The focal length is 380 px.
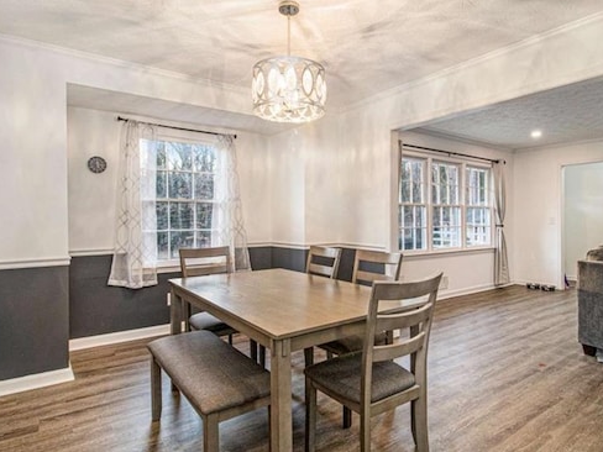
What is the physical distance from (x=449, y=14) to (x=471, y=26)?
0.26 m

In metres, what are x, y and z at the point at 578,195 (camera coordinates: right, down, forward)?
(5.16, -0.56, 6.87)

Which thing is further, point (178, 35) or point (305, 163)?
point (305, 163)

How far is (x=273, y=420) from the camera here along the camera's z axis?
1.50 m

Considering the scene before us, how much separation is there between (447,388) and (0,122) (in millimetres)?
3618

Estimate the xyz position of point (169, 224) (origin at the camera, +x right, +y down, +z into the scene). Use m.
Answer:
(-1.39, -0.02, 4.02)

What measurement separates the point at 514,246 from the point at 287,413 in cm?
637

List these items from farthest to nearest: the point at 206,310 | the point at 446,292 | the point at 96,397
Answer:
the point at 446,292 → the point at 96,397 → the point at 206,310

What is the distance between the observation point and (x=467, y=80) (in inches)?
119

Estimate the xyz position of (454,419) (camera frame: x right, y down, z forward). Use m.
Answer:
(0.91, 1.15, 2.22)

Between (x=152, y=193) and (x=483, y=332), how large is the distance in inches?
145

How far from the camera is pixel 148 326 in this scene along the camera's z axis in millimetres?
3834

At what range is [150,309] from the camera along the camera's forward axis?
385 cm

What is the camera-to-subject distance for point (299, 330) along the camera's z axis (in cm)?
152

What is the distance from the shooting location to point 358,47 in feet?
9.14

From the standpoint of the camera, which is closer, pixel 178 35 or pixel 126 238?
pixel 178 35

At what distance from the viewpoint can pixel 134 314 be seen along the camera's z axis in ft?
12.3

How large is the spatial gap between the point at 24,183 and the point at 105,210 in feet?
3.12

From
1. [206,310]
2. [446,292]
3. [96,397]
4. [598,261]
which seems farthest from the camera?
[446,292]

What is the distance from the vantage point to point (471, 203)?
19.8 feet

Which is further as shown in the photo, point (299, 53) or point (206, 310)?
point (299, 53)

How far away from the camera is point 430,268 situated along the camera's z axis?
17.6 ft

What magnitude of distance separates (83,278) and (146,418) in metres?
1.81
